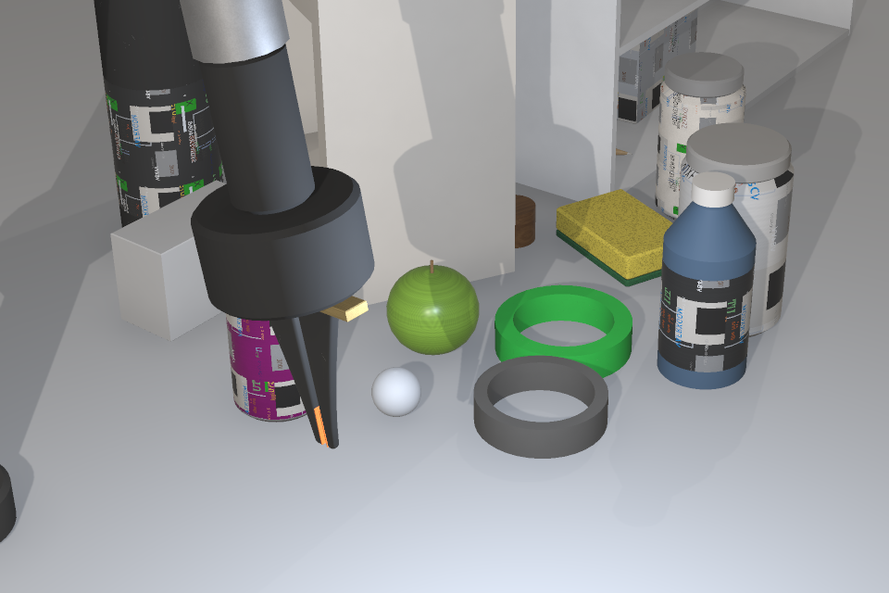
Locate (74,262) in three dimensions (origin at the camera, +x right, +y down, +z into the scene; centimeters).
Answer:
(-30.7, -2.8, 146.4)

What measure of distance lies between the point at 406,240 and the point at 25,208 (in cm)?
37.9

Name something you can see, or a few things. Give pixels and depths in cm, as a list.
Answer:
- bottle [707,289]: 124.1 cm

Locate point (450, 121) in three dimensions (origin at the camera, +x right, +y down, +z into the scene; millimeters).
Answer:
(5, -133, 1347)

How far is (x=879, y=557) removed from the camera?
1.11 meters

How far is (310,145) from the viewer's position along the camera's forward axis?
5.283 feet

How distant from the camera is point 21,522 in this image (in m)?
1.16

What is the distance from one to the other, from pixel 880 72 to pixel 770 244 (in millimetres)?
544

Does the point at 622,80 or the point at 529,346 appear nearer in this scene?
the point at 529,346

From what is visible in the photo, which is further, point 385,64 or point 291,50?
point 291,50

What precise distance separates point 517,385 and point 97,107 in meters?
0.65

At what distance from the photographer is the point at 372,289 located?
139.1cm

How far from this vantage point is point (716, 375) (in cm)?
127.8

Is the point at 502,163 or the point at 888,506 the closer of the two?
the point at 888,506

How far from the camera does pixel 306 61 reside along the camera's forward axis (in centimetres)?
159.7

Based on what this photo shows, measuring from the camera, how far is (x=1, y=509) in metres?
1.13

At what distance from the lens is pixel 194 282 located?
4.438 ft

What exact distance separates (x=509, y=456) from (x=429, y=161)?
0.26 m
